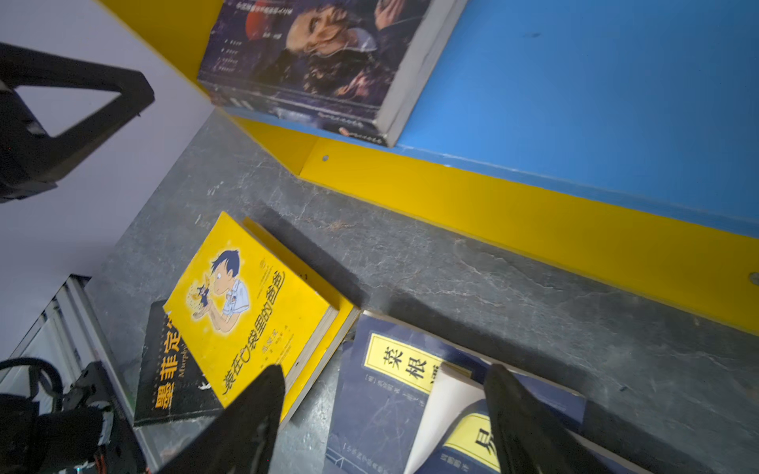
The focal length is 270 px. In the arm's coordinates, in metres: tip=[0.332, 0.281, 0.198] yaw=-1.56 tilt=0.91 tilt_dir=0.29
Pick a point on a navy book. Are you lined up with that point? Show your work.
Navy book: pixel (328, 64)
Where the gripper would land if lowered straight down: (442, 361)
Gap right in the picture ~ -0.041 m
Gap up in the picture ~ 0.178 m
Picture right, in the arm's axes = (cos(yaw), sin(yaw)) = (cos(-1.56), sin(-1.56)) = (0.011, -1.000)
Picture up, in the arm's axes = (-sin(yaw), cos(yaw)) = (1.000, 0.011)
Move = gap right * picture right + gap up * picture up = -0.041 * (0.011, -1.000) + 0.178 * (1.000, 0.011) = (0.178, 0.043) m
Target = tip + move = (0.332, 0.281) + (0.178, 0.043) = (0.510, 0.324) m
Length of the move = sqrt(0.178**2 + 0.043**2) = 0.183 m
Lined up (within 0.02 m)? 0.183 >= 0.02, so no
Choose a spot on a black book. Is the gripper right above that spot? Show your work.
Black book: pixel (175, 394)
Where the gripper would land if lowered straight down: (442, 361)
Gap right in the picture ~ -0.338 m
Gap up in the picture ~ -0.039 m
Picture right, in the arm's axes = (cos(yaw), sin(yaw)) = (cos(-1.56), sin(-1.56)) = (0.011, -1.000)
Picture up, in the arm's axes = (-sin(yaw), cos(yaw)) = (1.000, 0.011)
Move = gap right * picture right + gap up * picture up = -0.338 * (0.011, -1.000) + (-0.039) * (1.000, 0.011) = (-0.043, 0.338) m
Target = tip + move = (0.332, 0.281) + (-0.043, 0.338) = (0.289, 0.619) m
Length of the move = sqrt((-0.043)**2 + 0.338**2) = 0.341 m
Lined up (within 0.02 m)? 0.341 >= 0.02, so no
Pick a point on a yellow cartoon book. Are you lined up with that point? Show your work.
Yellow cartoon book: pixel (251, 320)
Where the gripper would land if lowered straight down: (442, 361)
Gap right in the picture ~ -0.206 m
Gap up in the picture ~ 0.037 m
Picture right, in the arm's axes = (cos(yaw), sin(yaw)) = (cos(-1.56), sin(-1.56)) = (0.011, -1.000)
Picture up, in the arm's axes = (-sin(yaw), cos(yaw)) = (1.000, 0.011)
Move = gap right * picture right + gap up * picture up = -0.206 * (0.011, -1.000) + 0.037 * (1.000, 0.011) = (0.035, 0.206) m
Target = tip + move = (0.332, 0.281) + (0.035, 0.206) = (0.367, 0.487) m
Length of the move = sqrt(0.035**2 + 0.206**2) = 0.209 m
Lined up (within 0.02 m)? 0.209 >= 0.02, so no
